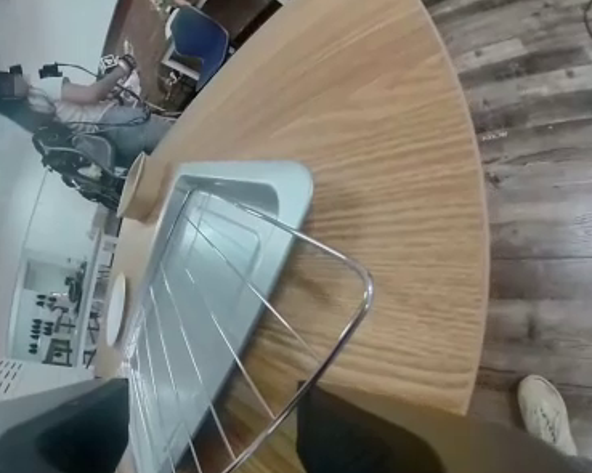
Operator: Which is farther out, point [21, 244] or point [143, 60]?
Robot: point [21, 244]
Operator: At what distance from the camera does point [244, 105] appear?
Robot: approximately 22.1 cm
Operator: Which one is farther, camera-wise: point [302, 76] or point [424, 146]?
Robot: point [302, 76]
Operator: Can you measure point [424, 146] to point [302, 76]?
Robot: approximately 11.4 cm
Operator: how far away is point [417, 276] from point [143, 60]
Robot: approximately 359.2 cm
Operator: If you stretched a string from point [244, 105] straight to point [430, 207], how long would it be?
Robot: approximately 19.8 cm
